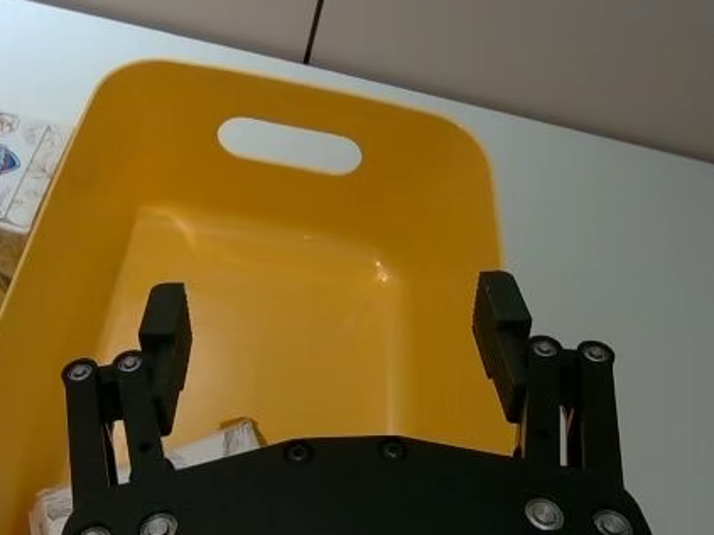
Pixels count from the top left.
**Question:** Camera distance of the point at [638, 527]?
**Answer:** 11.0 centimetres.

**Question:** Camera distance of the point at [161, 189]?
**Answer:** 39.0 centimetres.

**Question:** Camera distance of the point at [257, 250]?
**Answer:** 40.9 centimetres.

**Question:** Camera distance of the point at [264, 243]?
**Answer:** 41.2 centimetres.

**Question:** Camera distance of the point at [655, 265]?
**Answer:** 50.1 centimetres.

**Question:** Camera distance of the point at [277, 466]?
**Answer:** 11.8 centimetres.

